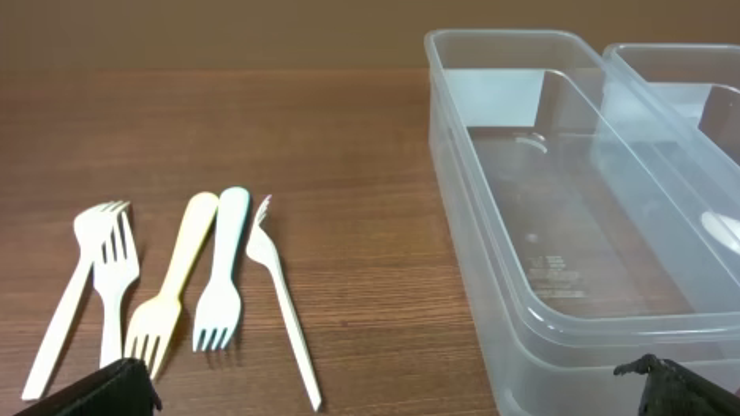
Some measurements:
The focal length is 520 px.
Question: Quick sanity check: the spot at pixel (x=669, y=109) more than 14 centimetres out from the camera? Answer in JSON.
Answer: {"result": true}

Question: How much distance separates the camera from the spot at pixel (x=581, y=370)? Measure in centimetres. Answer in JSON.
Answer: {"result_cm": 20.0}

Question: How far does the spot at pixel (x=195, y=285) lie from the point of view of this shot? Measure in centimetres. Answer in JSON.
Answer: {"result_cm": 33.1}

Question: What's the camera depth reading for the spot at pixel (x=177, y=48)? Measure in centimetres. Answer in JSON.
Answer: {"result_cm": 58.5}

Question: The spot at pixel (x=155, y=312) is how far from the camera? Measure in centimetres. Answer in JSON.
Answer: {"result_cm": 30.5}

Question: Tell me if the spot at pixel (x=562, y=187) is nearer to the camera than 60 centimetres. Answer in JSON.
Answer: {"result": true}

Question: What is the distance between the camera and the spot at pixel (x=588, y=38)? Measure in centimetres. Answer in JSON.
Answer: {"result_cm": 59.8}

